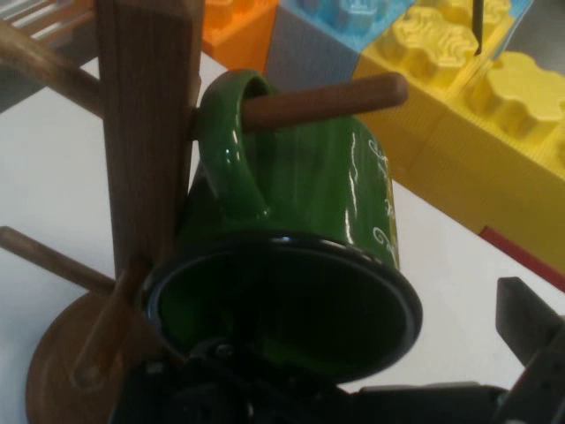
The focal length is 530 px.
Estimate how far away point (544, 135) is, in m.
0.793
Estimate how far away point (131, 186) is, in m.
0.174
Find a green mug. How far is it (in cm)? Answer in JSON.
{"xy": [308, 222], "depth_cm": 15.9}
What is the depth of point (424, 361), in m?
0.426
